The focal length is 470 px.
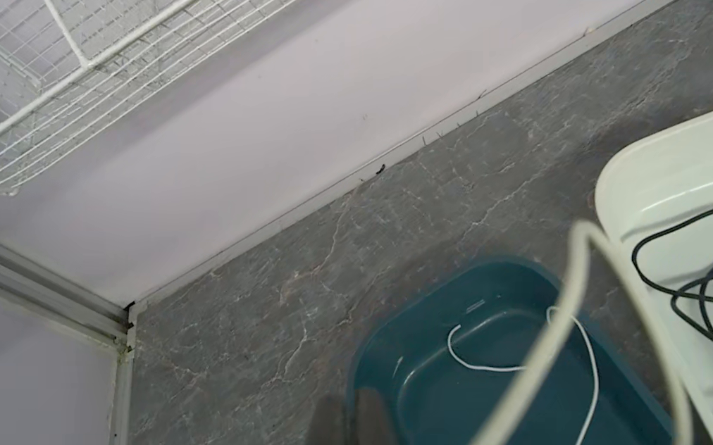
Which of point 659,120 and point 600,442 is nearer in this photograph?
point 600,442

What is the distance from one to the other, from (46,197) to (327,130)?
0.296 meters

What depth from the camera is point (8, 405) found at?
476 mm

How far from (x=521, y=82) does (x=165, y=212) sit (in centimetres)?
41.2

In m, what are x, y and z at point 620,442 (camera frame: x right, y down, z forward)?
(0.163, 0.125, 0.324)

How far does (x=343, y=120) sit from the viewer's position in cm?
50.4

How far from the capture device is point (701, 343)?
326 millimetres

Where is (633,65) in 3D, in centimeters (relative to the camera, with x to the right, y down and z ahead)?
(26.0, -14.0, 44.3)

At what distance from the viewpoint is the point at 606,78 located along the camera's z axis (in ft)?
1.472

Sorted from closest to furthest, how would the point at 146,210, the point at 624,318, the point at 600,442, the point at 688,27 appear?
the point at 600,442 < the point at 624,318 < the point at 688,27 < the point at 146,210

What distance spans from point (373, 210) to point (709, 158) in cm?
28.3

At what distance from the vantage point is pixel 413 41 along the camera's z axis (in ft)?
1.508

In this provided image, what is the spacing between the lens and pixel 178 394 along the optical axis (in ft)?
1.649

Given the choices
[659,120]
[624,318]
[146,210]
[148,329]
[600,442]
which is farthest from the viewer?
[148,329]

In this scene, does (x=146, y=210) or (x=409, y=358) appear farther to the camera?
(x=146, y=210)

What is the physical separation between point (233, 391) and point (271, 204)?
0.191 metres

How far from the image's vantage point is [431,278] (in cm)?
43.6

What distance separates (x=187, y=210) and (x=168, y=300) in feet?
0.362

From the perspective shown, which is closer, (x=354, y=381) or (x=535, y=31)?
(x=354, y=381)

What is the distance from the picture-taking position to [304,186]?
1.827 feet

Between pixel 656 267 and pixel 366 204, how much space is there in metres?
0.259

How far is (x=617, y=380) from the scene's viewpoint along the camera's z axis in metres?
0.299

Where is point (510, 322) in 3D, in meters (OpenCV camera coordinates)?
(0.117, 0.068, 0.382)
